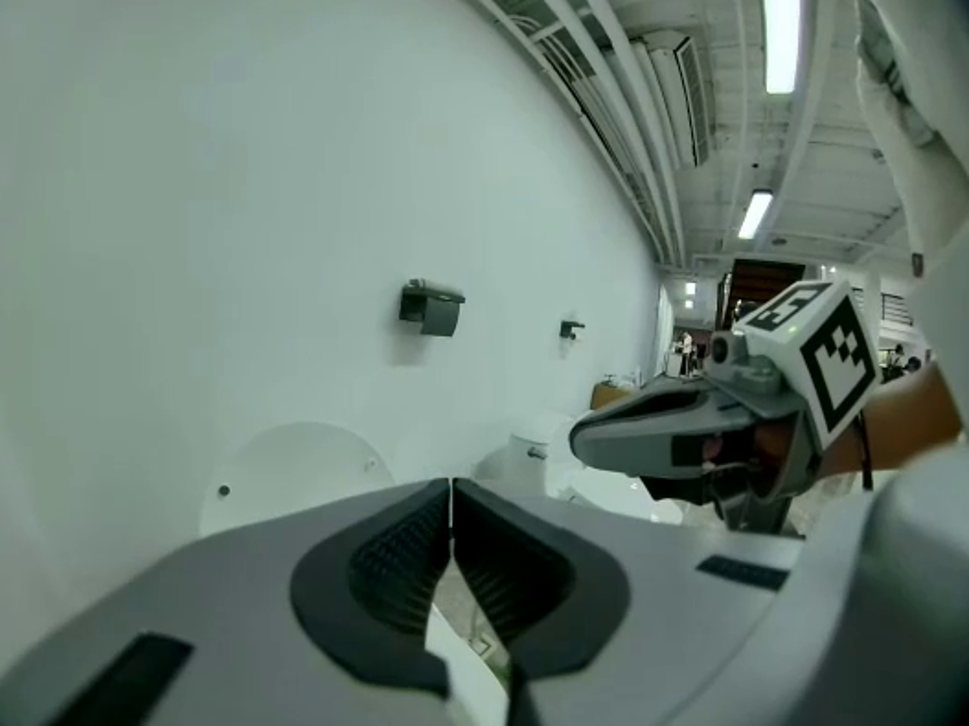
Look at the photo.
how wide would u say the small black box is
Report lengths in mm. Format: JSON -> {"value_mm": 183}
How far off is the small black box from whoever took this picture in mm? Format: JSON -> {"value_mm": 764}
